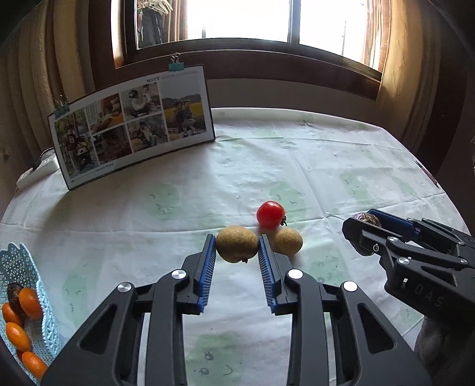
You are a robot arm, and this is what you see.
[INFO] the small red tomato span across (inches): 1
